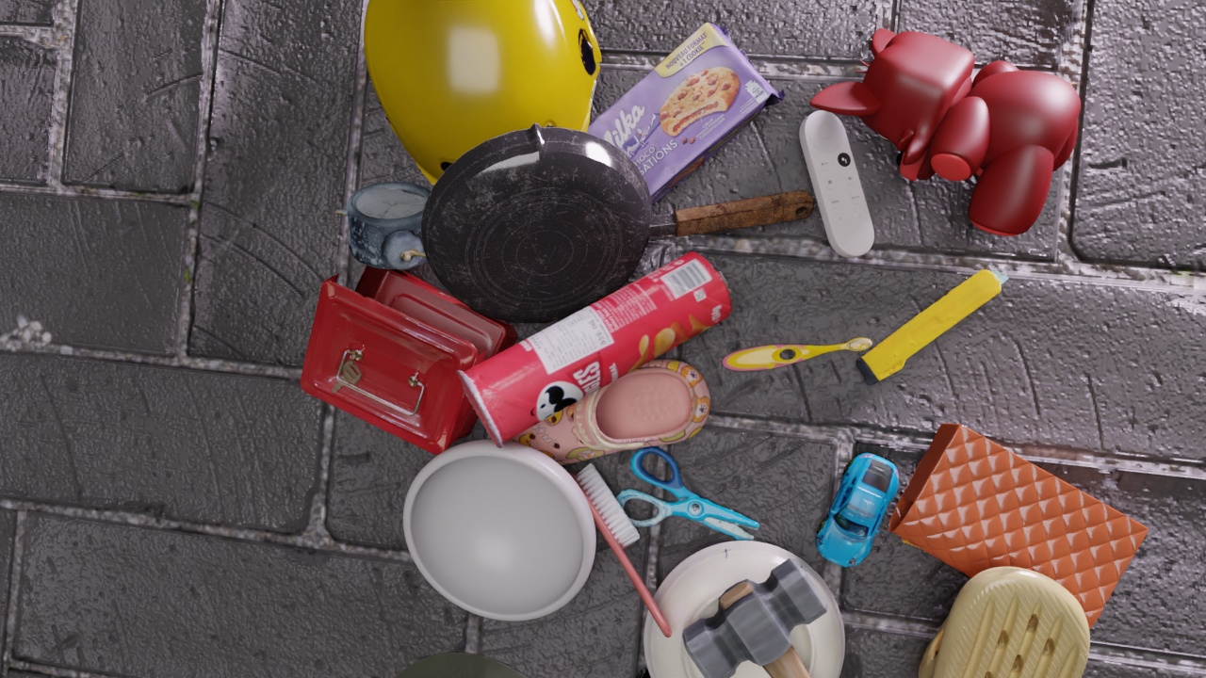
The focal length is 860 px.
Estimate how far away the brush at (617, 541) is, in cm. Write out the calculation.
Edges: (575, 475), (671, 630)
Physical size across the view ≈ 16.5 cm
Apparent size = √((671 - 575)² + (630 - 475)²) = 182 px
Distance from the camera = focal length · physical size / apparent size = 860 · 16.5 / 182 = 78.0 cm
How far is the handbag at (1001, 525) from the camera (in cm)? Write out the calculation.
Edges: (914, 469), (1117, 582)
Physical size across the view ≈ 19.8 cm
Apparent size = √((1117 - 914)² + (582 - 469)²) = 232 px
Distance from the camera = focal length · physical size / apparent size = 860 · 19.8 / 232 = 73.4 cm
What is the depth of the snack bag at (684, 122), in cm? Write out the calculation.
Edges: (631, 158), (747, 57)
Physical size across the view ≈ 14.0 cm
Apparent size = √((747 - 631)² + (158 - 57)²) = 154 px
Distance from the camera = focal length · physical size / apparent size = 860 · 14.0 / 154 = 78.2 cm
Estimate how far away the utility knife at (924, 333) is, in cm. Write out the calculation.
Edges: (863, 375), (1003, 273)
Physical size across the view ≈ 15.4 cm
Apparent size = √((1003 - 863)² + (375 - 273)²) = 173 px
Distance from the camera = focal length · physical size / apparent size = 860 · 15.4 / 173 = 76.6 cm
